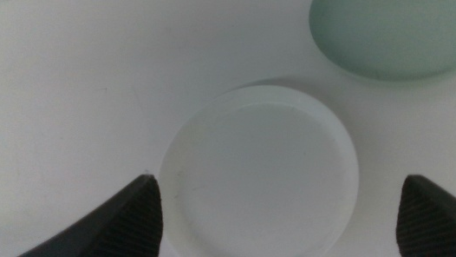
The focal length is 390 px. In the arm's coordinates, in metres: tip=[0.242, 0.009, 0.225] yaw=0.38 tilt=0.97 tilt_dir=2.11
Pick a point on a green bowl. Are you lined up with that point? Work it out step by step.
Green bowl: at (404, 11)
Spot straight below the gripper: below the image
Error right in the image ≈ 0.107 m
Error up in the image ≈ 0.279 m
Image right, in the arm's axes = (cos(yaw), sin(yaw)) = (cos(0.38), sin(0.38)) = (0.929, 0.371)
Image up, in the arm's axes = (-sin(yaw), cos(yaw)) = (-0.371, 0.929)
Move = error right × image right + error up × image up = 0.107 × (0.929, 0.371) + 0.279 × (-0.371, 0.929) = (-0.004, 0.299) m
Target = tip + move = (0.242, 0.009) + (-0.004, 0.299) = (0.238, 0.308) m
Distance to move = √((-0.004)² + 0.299²) = 0.299 m
Lined up (within 0.02 m)? 0.299 ≥ 0.02, so no
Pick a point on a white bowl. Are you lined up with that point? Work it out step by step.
White bowl: at (260, 172)
Spot straight below the gripper: below the image
Error right in the image ≈ -0.053 m
Error up in the image ≈ 0.113 m
Image right, in the arm's axes = (cos(yaw), sin(yaw)) = (cos(0.38), sin(0.38)) = (0.929, 0.371)
Image up, in the arm's axes = (-sin(yaw), cos(yaw)) = (-0.371, 0.929)
Move = error right × image right + error up × image up = -0.053 × (0.929, 0.371) + 0.113 × (-0.371, 0.929) = (-0.091, 0.085) m
Target = tip + move = (0.242, 0.009) + (-0.091, 0.085) = (0.151, 0.094) m
Distance to move = √((-0.091)² + 0.085²) = 0.125 m
Lined up (within 0.02 m)? 0.125 ≥ 0.02, so no
